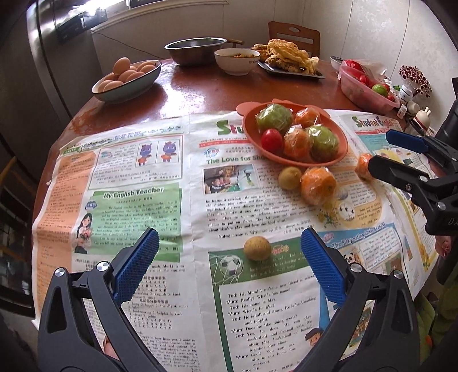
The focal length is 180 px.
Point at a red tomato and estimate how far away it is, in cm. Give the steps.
Position in the image: (271, 138)
Edge pixels: (260, 140), (283, 140)
Apparent size = 283 - 260 = 23 px
True size ≈ 2.8 cm
Depth = focal length × true size / apparent size = 180 × 2.8 / 23 = 21.9 cm
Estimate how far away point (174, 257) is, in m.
0.150
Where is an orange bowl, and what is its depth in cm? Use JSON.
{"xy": [250, 127], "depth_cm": 22.7}
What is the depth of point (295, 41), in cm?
83.8
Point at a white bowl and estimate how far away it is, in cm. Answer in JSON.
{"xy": [237, 66], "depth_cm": 34.6}
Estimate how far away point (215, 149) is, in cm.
22.6
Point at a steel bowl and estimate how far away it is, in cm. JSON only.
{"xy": [189, 52], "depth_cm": 36.5}
